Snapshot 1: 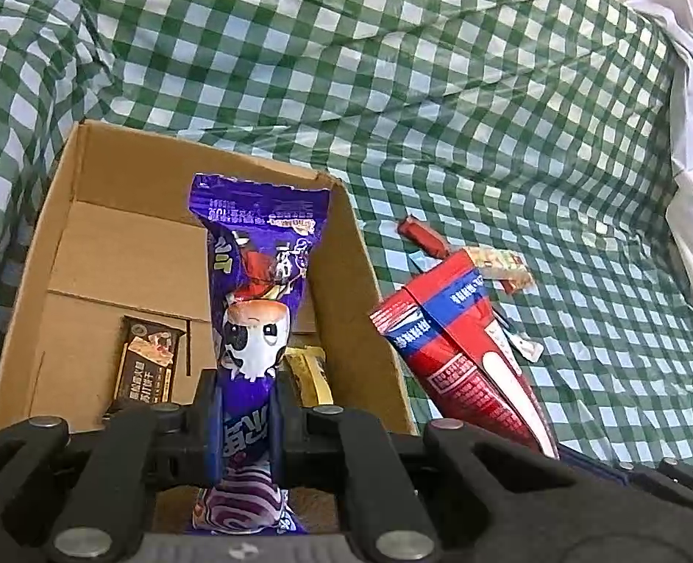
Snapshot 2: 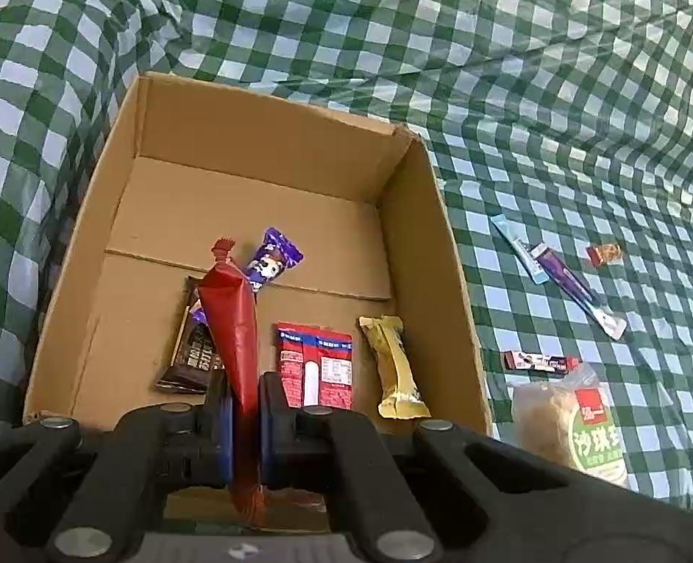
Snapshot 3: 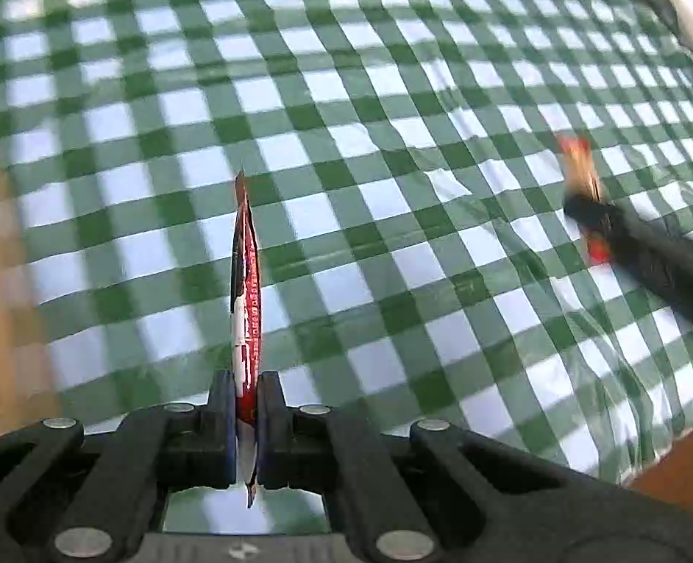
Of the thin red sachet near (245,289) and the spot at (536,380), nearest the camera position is the thin red sachet near (245,289).
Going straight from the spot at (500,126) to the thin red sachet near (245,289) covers 38.9 cm.
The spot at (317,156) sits 40.3 cm from the camera.
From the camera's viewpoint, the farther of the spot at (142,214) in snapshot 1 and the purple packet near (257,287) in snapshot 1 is the spot at (142,214) in snapshot 1.
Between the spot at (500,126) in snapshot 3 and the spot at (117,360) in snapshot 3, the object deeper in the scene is the spot at (500,126) in snapshot 3.
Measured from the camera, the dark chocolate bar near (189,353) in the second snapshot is 38.4 cm away.
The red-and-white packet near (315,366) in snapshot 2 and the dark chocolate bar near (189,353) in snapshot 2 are 10.1 cm apart.
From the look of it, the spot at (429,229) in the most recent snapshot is 40.3 cm from the camera.
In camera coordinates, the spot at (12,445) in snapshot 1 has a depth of 7.7 cm.
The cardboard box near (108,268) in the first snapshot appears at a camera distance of 48.3 cm.
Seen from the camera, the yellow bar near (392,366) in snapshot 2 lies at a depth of 42.4 cm.
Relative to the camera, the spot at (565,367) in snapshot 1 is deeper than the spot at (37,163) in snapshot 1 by 25.6 cm.
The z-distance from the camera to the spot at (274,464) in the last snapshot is 9.8 cm.
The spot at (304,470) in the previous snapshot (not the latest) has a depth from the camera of 10.0 cm.
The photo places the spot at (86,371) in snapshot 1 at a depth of 40.1 cm.
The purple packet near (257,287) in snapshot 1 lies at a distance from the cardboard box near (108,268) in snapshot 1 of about 40.3 cm.
